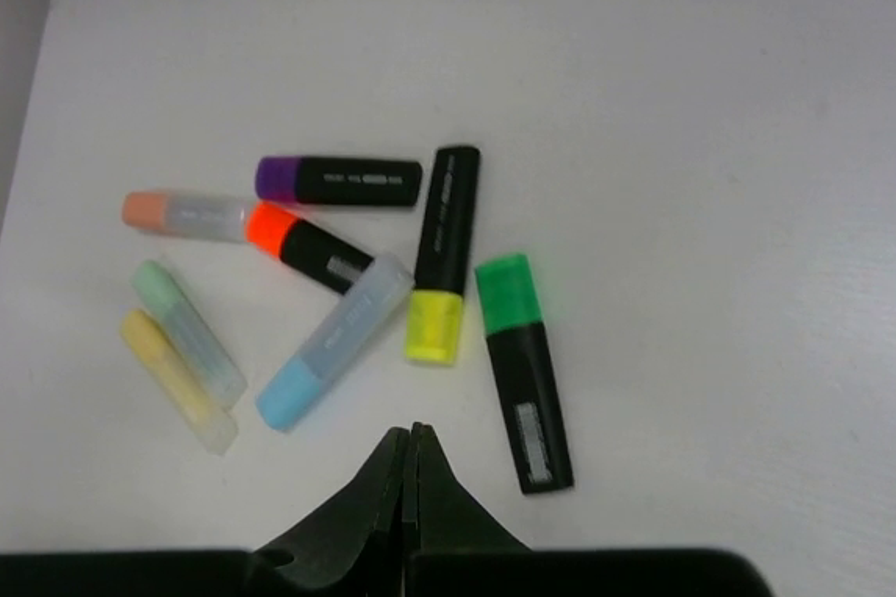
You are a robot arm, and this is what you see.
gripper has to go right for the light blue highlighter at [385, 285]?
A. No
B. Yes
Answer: A
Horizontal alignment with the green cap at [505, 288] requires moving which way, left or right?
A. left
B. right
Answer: B
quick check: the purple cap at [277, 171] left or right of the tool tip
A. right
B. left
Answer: B
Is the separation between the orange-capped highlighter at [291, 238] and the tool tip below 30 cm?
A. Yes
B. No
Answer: A
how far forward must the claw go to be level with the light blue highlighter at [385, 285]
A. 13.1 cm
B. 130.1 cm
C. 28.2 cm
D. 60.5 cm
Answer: A
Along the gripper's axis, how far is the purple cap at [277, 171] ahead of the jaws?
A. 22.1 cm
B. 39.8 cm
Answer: A
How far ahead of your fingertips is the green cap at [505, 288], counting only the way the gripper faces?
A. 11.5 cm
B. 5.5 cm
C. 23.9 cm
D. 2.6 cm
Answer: A
